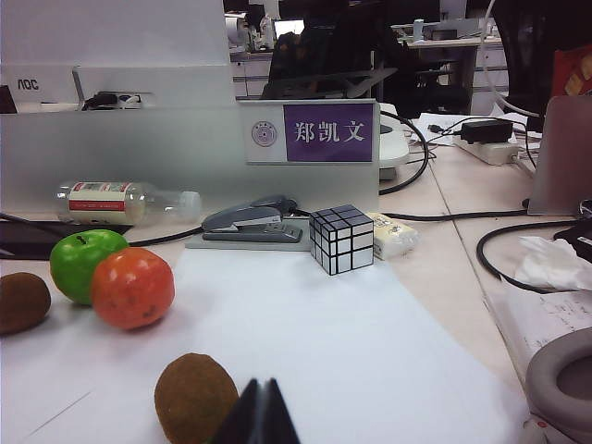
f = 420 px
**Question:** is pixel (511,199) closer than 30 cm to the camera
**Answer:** No

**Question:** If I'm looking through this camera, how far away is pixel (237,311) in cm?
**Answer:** Roughly 43.7 cm

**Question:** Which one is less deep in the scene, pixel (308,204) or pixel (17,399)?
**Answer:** Pixel (17,399)

